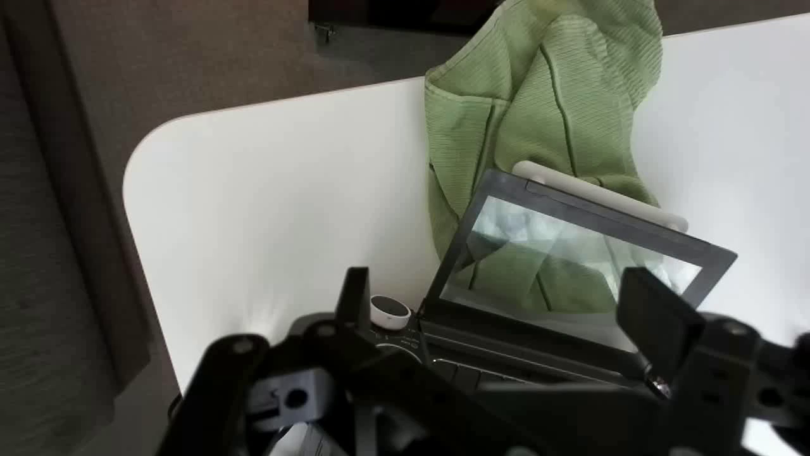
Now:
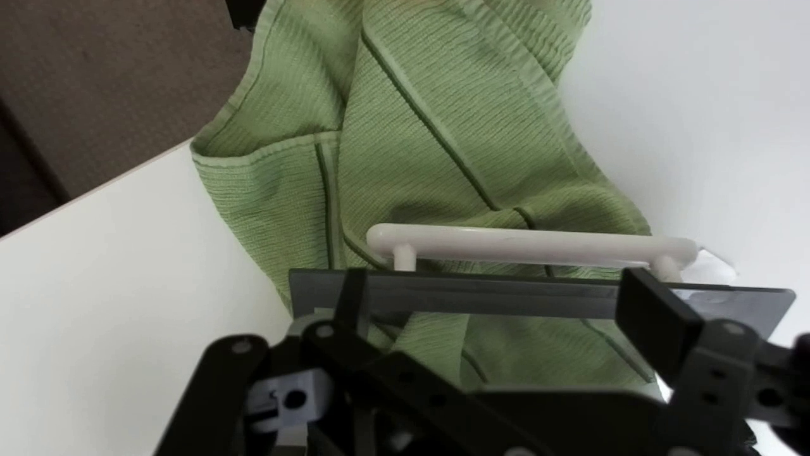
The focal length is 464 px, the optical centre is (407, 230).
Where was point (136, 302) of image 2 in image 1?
[323, 179]
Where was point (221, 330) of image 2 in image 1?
[374, 215]
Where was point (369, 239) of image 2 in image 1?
[515, 168]
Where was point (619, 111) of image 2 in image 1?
[656, 141]
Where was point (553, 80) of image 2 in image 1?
[633, 109]
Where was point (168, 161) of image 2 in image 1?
[386, 89]
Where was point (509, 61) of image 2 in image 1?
[615, 91]
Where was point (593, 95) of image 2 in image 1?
[645, 127]
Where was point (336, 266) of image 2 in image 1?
[477, 186]
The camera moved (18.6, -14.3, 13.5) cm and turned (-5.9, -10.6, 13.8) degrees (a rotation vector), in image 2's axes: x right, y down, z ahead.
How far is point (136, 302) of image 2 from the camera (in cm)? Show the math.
In image 1: (323, 179)
Lens distortion: small
With the camera's turn undone = (323, 179) rotated by (5.9, 10.6, -13.8) degrees = (393, 143)
Disparity in x = 393 − 136 = 257 px
Pixels from centre = 393 − 407 = -14 px
Depth = (focal length × move right − pixels from centre × move ahead) ÷ disparity = (464 × 18.6 − (-14) × 13.5) ÷ 257 = (8630.4 − (-189)) ÷ 257 = 8819.4 ÷ 257 = 34.3 cm
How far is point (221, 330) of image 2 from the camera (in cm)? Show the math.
In image 1: (374, 215)
Lens distortion: small
With the camera's turn undone = (374, 215) rotated by (5.9, 10.6, -13.8) degrees = (451, 165)
Disparity in x = 451 − 221 = 230 px
Pixels from centre = 451 − 407 = 44 px
Depth = (focal length × move right − pixels from centre × move ahead) ÷ disparity = (464 × 18.6 − 44 × 13.5) ÷ 230 = (8630.4 − 594) ÷ 230 = 8036.4 ÷ 230 = 34.9 cm
